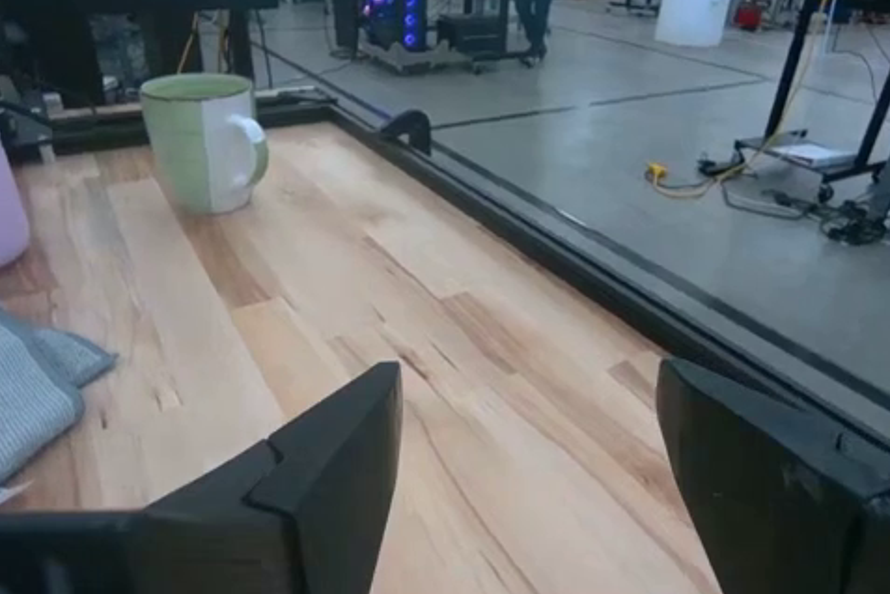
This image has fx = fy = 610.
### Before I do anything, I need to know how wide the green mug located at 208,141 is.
around 9.4 centimeters

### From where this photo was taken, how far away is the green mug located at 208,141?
around 48.3 centimeters

